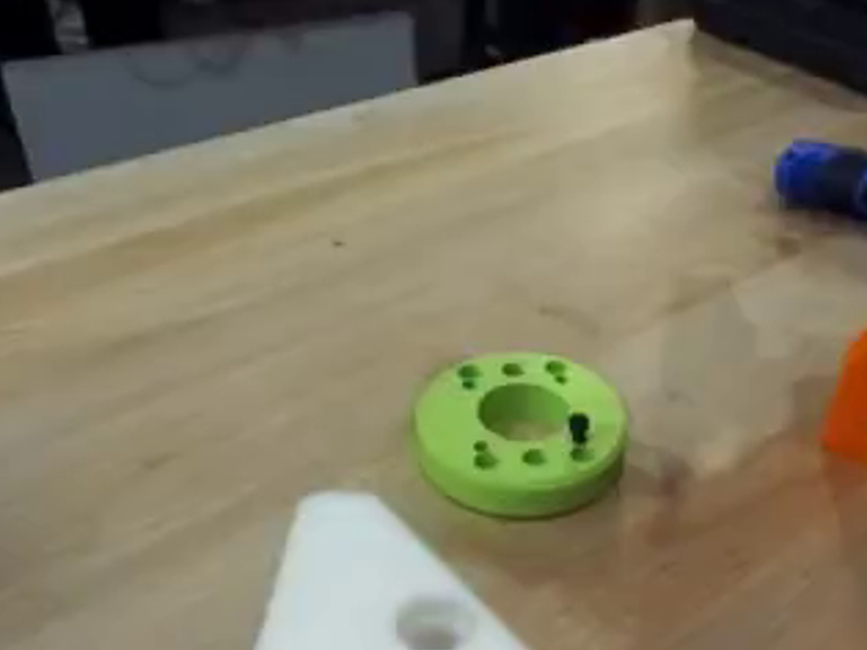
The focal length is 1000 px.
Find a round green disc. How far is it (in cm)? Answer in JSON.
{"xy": [521, 458], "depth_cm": 39.8}
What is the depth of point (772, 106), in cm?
76.3
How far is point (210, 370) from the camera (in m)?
0.460
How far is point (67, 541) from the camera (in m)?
0.373
